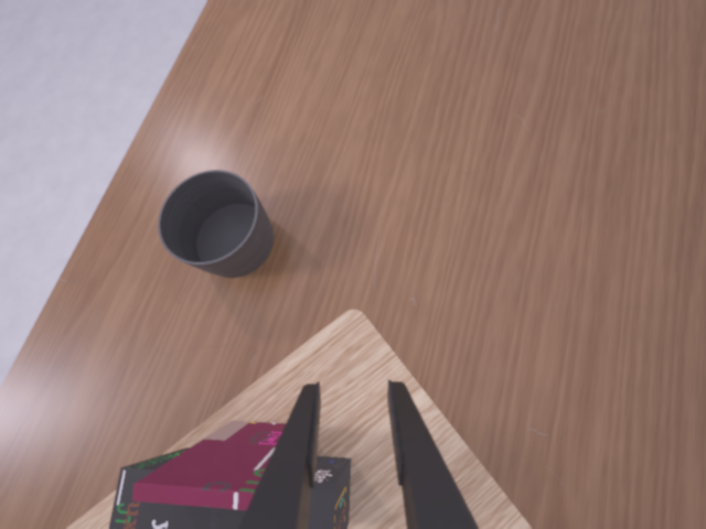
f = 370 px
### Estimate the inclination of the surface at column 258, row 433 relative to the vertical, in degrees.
10

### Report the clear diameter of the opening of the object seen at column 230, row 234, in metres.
0.062

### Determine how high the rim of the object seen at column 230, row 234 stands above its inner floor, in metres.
0.039

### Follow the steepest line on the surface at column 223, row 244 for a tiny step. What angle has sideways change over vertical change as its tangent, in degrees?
90

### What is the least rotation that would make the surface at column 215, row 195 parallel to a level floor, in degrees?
84

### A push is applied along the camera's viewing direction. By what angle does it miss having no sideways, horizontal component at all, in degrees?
19

